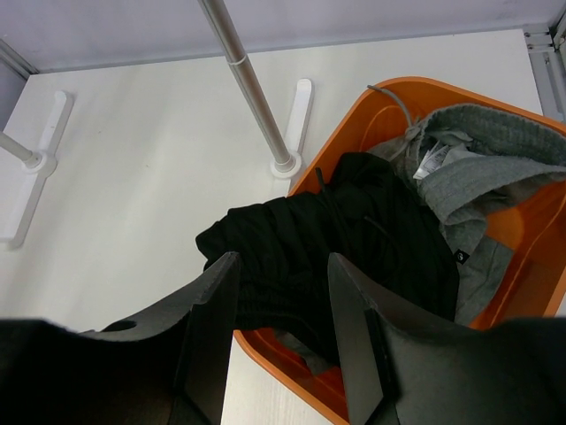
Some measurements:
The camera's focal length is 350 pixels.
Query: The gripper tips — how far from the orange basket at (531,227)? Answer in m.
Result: 0.44 m.
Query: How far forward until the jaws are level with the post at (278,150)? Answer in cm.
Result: 34 cm.
